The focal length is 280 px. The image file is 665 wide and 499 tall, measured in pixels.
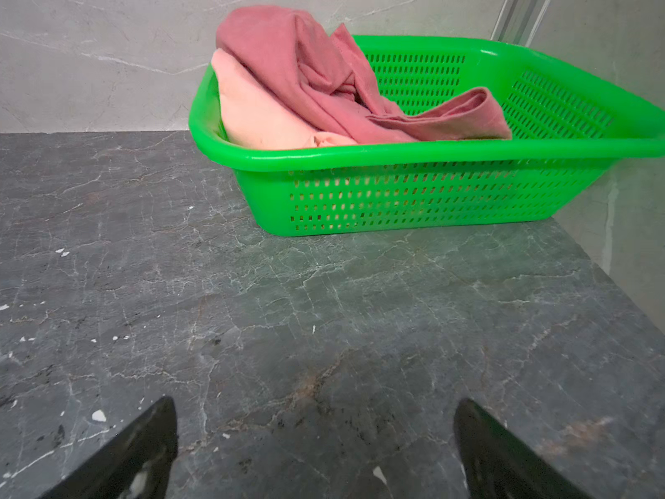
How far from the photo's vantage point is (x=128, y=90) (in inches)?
14.06

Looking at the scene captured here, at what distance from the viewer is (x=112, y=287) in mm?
210

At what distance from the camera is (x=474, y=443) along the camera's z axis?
0.277ft

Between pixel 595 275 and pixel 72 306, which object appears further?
pixel 595 275

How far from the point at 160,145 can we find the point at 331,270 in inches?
10.92

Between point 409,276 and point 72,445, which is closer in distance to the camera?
point 72,445

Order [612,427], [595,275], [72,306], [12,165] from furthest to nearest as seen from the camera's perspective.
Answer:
1. [12,165]
2. [595,275]
3. [72,306]
4. [612,427]

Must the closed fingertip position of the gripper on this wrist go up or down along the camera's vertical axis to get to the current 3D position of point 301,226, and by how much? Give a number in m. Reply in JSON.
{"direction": "up", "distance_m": 0.068}

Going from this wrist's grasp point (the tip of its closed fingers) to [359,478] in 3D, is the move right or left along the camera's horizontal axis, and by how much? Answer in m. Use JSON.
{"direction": "right", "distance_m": 0.020}

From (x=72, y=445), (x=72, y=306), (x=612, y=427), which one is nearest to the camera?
(x=72, y=445)

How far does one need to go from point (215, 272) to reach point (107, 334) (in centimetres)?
8.1

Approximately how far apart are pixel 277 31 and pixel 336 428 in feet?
0.879

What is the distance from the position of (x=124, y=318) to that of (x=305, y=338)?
0.429ft

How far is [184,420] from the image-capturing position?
15.7cm

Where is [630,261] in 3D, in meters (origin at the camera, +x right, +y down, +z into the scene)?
(0.289, 0.011, 0.289)

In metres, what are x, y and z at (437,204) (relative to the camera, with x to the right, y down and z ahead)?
(0.088, -0.035, 0.241)

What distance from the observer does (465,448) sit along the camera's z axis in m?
0.090

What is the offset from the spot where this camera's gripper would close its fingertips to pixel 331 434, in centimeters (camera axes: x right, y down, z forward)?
(0.5, 4.8, 6.5)

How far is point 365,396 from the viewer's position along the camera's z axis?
174mm

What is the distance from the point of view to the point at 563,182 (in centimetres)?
23.7

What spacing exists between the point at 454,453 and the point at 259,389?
0.116 meters

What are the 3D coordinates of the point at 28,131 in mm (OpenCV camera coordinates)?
(-424, -154, 366)

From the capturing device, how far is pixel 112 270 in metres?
0.220

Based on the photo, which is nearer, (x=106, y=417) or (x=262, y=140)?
(x=106, y=417)

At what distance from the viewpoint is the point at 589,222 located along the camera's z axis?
0.322 m

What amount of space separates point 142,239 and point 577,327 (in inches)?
14.16

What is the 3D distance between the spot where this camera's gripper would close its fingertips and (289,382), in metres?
0.089
